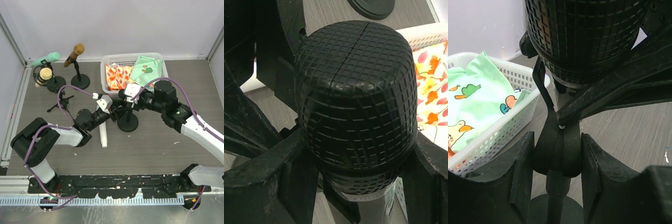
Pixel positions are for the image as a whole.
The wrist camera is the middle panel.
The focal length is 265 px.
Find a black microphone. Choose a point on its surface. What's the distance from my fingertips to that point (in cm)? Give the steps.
Where the fingertips would meet: at (360, 126), depth ≈ 14.9 cm
Black microphone: at (357, 97), depth ≈ 7.5 cm
Forward = object depth - fingertip depth = 7.5 - 14.9 = -7.4 cm
Right of the fingertips ≈ 0.1 cm
Down from the fingertips ≈ -1.7 cm
Distance = √(forward² + right² + down²) = √((-7.4)² + 0.1² + (-1.7)²) = 7.6 cm
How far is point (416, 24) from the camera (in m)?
0.573
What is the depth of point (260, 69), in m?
0.181
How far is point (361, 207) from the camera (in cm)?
12.5
